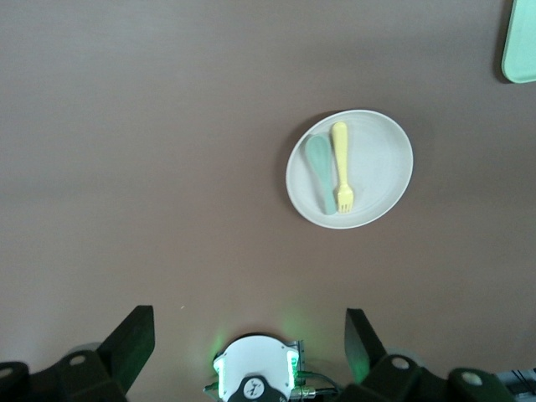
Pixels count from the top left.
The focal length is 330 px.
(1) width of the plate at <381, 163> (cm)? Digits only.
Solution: 20.1
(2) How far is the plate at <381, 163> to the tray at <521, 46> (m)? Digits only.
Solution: 0.242
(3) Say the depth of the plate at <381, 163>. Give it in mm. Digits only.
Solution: 523
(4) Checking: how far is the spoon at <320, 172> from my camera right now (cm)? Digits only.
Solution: 50.8
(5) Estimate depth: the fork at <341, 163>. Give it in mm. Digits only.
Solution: 512
